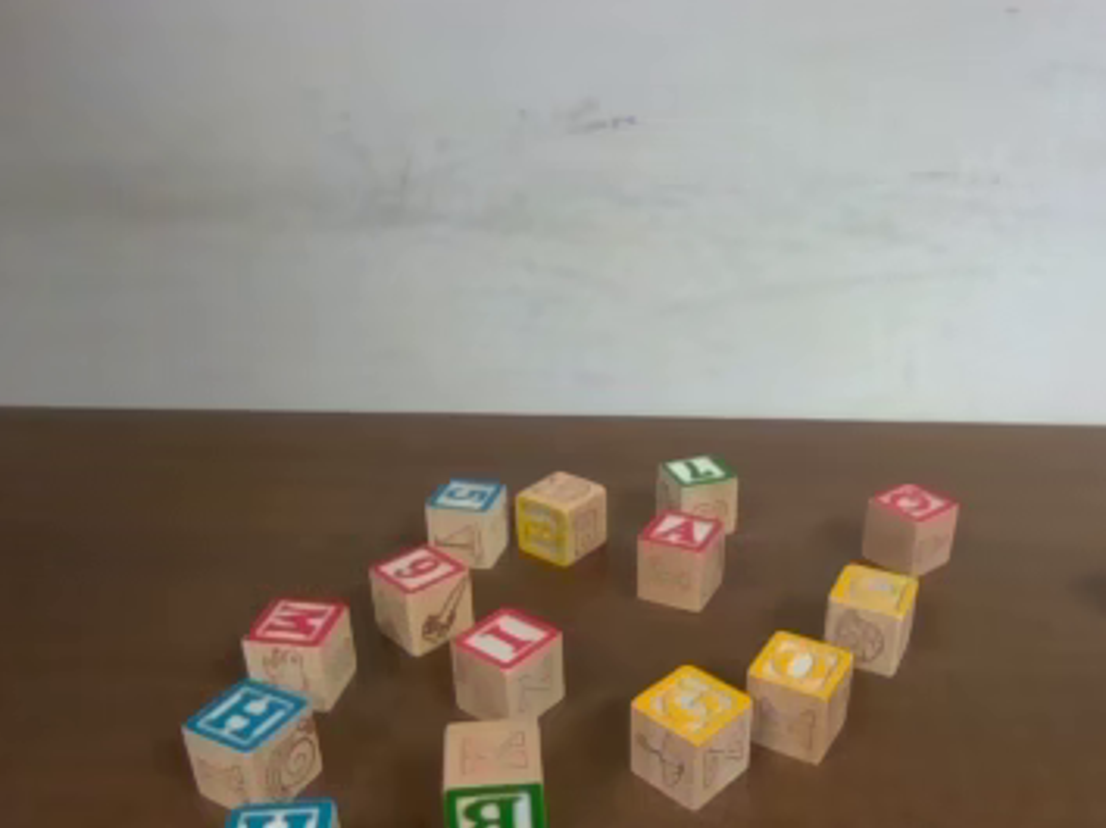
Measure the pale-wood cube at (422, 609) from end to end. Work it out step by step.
True span ≈ 4.2 cm
Endpoints: (418, 548), (426, 650)
Span in pixels = sqrt((426 - 418)^2 + (650 - 548)^2) = 102 px
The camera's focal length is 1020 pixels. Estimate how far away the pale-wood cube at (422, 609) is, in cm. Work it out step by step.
Depth = focal length * true span / span in pixels = 1020 * 4.2 / 102 = 42.0 cm
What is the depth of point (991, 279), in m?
0.582
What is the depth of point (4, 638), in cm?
41.8
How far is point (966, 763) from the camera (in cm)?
36.0
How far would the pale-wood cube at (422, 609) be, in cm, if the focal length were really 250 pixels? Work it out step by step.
Depth = focal length * true span / span in pixels = 250 * 4.2 / 102 = 10.3 cm
